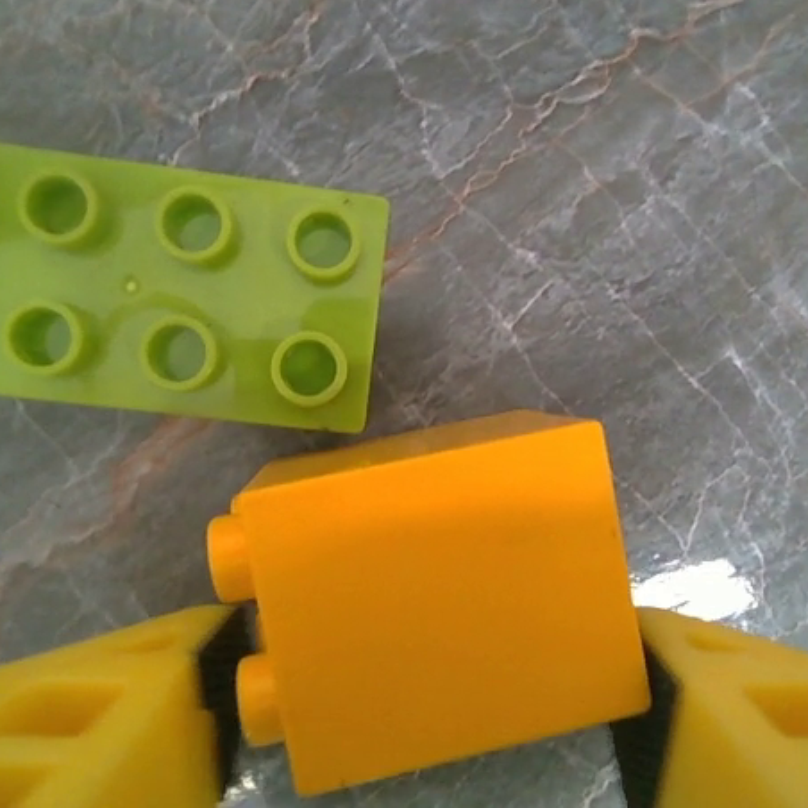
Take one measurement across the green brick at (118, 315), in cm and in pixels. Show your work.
Actual span ≈ 3.1 cm
Edges: (108, 405), (137, 164)
Span in pixels = sqrt((137 - 108)^2 + (405 - 164)^2) = 243 px
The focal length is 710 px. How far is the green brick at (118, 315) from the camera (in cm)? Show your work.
Distance = focal length * actual span / span in pixels = 710 * 3.1 / 243 = 9.1 cm
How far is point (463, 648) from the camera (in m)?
0.071
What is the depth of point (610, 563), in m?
0.073
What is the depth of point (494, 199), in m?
0.104
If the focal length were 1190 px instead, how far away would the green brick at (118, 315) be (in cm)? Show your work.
Distance = focal length * actual span / span in pixels = 1190 * 3.1 / 243 = 15.2 cm
